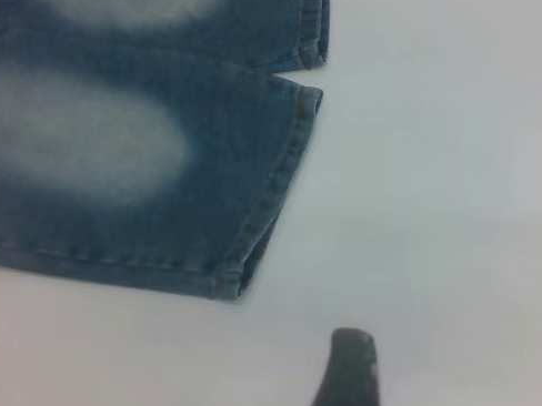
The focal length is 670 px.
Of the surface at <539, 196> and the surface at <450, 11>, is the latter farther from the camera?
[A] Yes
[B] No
A

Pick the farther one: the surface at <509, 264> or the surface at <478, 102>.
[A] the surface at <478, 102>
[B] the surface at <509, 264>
A

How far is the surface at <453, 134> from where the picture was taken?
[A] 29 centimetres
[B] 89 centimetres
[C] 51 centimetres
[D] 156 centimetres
C

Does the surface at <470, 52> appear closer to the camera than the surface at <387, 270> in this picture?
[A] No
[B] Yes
A

